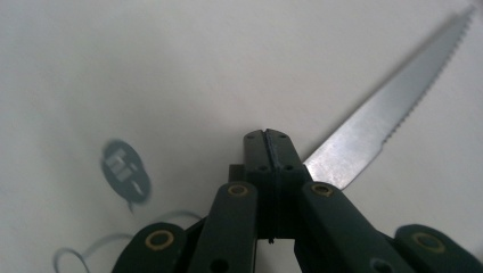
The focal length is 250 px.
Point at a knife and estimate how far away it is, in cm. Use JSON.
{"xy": [351, 148], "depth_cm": 11.0}
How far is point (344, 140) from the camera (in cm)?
11.0
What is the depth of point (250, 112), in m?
0.112
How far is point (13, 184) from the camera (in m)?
0.114
